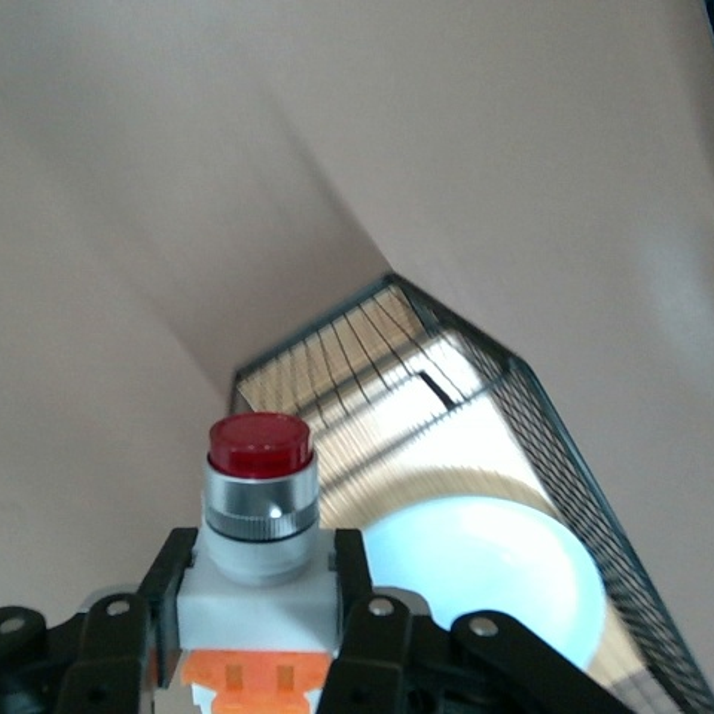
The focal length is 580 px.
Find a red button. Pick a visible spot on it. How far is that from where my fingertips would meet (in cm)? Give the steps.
Where the fingertips would meet: at (264, 581), depth ≈ 16.4 cm
Red button: at (261, 445), depth ≈ 12.5 cm
Forward = object depth − fingertip depth = 12.5 − 16.4 = -3.9 cm
Right of the fingertips ≈ 0.2 cm
Down from the fingertips ≈ -4.4 cm
Straight-line distance = √(forward² + right² + down²) = √((-3.9)² + 0.2² + (-4.4)²) = 5.9 cm
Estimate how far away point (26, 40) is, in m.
0.408
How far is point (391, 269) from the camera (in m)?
0.468
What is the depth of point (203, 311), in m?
0.470
